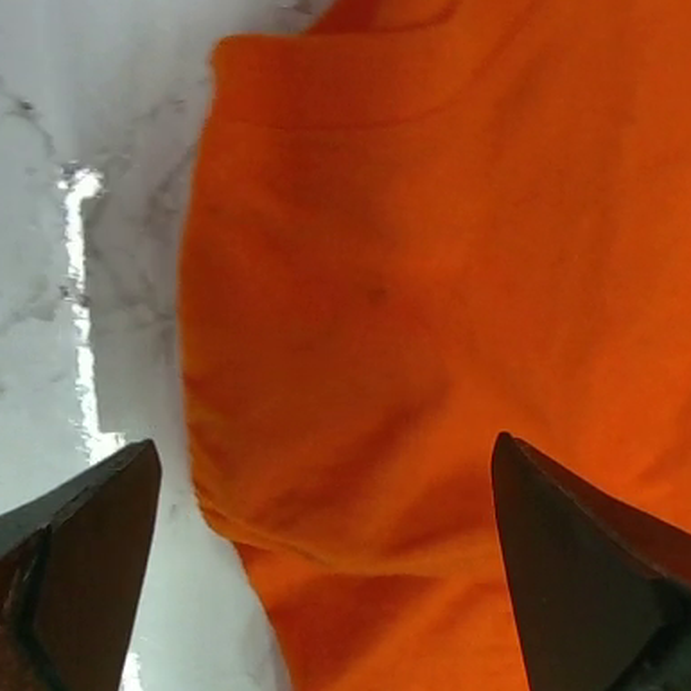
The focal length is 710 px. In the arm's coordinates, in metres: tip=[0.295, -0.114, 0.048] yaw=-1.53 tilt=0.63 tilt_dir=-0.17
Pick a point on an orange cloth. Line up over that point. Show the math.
Orange cloth: at (557, 196)
Where the gripper would land: (305, 415)
Gap right in the image: about 0.064 m
Gap up in the image: about 0.052 m
Image right, in the arm's axes = (cos(yaw), sin(yaw)) = (cos(-1.53), sin(-1.53)) = (0.041, -0.999)
Image up, in the arm's axes = (-sin(yaw), cos(yaw)) = (0.999, 0.041)
Move = gap right * image right + gap up * image up = 0.064 * (0.041, -0.999) + 0.052 * (0.999, 0.041) = (0.055, -0.062) m
New position = tip + move = (0.295, -0.114) + (0.055, -0.062) = (0.350, -0.176) m
Length of the move = sqrt(0.055^2 + (-0.062)^2) = 0.083 m
Lined up before the move (within 0.02 m)? 0.083 >= 0.02, so no
